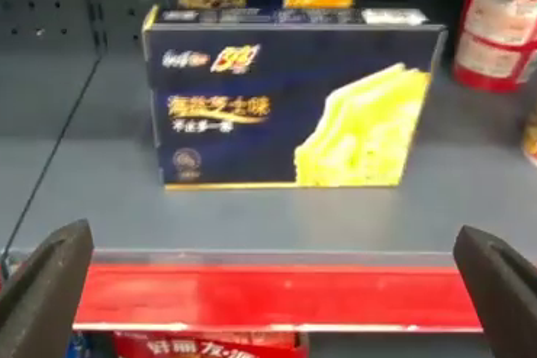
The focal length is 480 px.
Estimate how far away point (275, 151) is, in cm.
31.7
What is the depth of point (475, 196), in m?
0.336
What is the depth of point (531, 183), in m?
0.348
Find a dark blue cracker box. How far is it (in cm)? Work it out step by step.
Position in the image: (289, 86)
Edges: (151, 98), (424, 98)
Size in pixels = 424 - 151 = 273 px
Actual size ~ 16.8 cm
Distance from the camera = focal length * actual size / size in pixels = 480 * 16.8 / 273 = 29.5 cm
